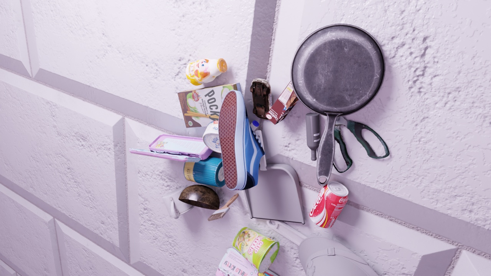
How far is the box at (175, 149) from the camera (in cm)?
98.7
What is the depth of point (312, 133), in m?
0.802
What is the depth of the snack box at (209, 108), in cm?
94.0
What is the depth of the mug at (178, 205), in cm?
108.3
